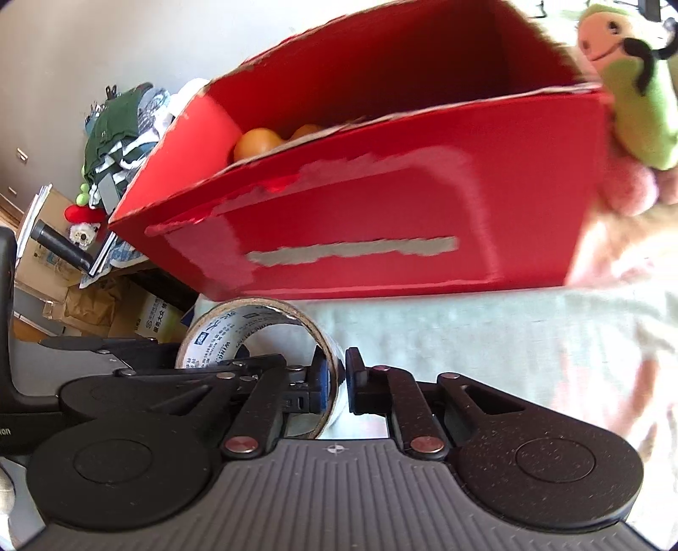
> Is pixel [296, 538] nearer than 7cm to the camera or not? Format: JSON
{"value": true}
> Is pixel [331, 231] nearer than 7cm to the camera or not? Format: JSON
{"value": false}
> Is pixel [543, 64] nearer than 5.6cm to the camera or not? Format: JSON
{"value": false}
